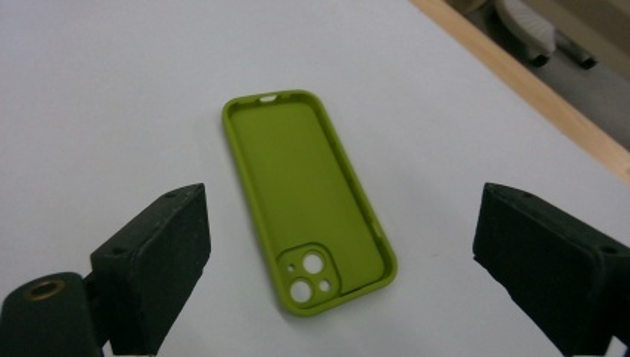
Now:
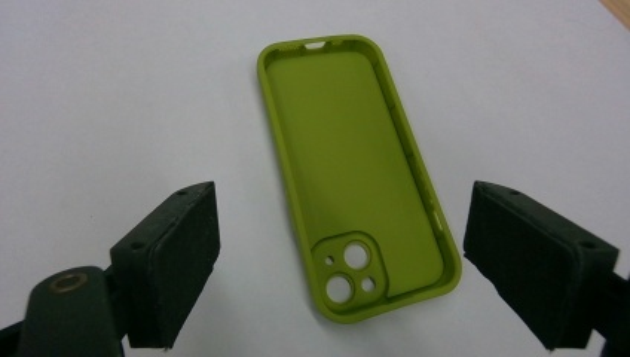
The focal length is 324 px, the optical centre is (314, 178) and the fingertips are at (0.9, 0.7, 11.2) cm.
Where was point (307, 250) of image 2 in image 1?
[272, 260]
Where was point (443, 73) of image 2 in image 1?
[372, 117]
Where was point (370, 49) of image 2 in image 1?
[313, 100]
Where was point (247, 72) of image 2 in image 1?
[213, 121]
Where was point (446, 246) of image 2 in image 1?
[384, 249]
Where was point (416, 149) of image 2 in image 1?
[355, 175]
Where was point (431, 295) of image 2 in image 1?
[375, 288]
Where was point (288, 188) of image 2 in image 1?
[254, 211]
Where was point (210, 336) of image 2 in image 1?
[188, 343]
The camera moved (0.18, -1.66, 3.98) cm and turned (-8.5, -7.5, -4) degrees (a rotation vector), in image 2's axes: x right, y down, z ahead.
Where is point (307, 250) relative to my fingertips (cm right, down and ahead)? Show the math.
Match in image 1: (272, 260)
Lens distortion: small
Corrected for the turn = (272, 260) rotated by (8.5, 7.5, 4) degrees = (311, 208)
Parallax in y = 208 − 250 = -42 px
Pixels from centre = 208 − 178 = 30 px
Depth = (focal length × move down − pixels from centre × move ahead) / parallax = (324 × (-1.66) − 30 × 3.98) / (-42) = (-537.84 − 119.4) / (-42) = -657.24 / (-42) = 15.6 cm
Right of the camera = (x − centre x) × depth / focal length = (307 − 314) × 15.6 / 324 = -0.3 cm
Down from the camera = (y − centre y) × depth / focal length = (250 − 178) × 15.6 / 324 = 3.5 cm
From the fingertips = (right, down, depth) − fingertips = (-0.3, 3.5, 15.6) − (0.9, 0.7, 11.2) = (-1.2, 2.8, 4.4) cm
Between the fingers? no
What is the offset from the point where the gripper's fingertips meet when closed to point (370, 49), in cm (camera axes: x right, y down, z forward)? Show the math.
Match in image 1: (313, 100)
Lens distortion: small
Corrected for the turn = (313, 100) rotated by (8.5, 7.5, 4) degrees = (364, 47)
Parallax in x = 364 − 370 = -6 px, too small to triangulate
Estimated depth ≈ 20.0 cm
Right of the camera = (x − centre x) × depth / focal length = (370 − 314) × 20.0 / 324 = 3.5 cm
Down from the camera = (y − centre y) × depth / focal length = (49 − 178) × 20.0 / 324 = -8.0 cm
From the fingertips = (right, down, depth) − fingertips = (3.5, -8.0, 20.0) − (0.9, 0.7, 11.2) = (2.6, -8.7, 8.8) cm
Between the fingers? no
